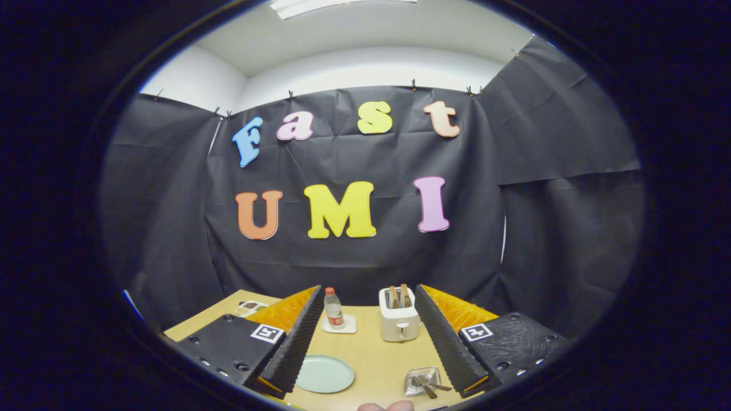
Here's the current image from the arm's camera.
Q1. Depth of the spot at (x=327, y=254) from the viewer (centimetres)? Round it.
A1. 87 centimetres.

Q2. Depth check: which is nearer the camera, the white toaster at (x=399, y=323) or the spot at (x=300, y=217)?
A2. The white toaster at (x=399, y=323).

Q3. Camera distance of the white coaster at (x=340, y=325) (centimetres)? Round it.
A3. 54 centimetres.

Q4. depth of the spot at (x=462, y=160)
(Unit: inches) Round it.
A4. 33 inches.

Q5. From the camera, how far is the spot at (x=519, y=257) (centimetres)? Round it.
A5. 61 centimetres.

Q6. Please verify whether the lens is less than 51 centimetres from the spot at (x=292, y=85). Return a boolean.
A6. False

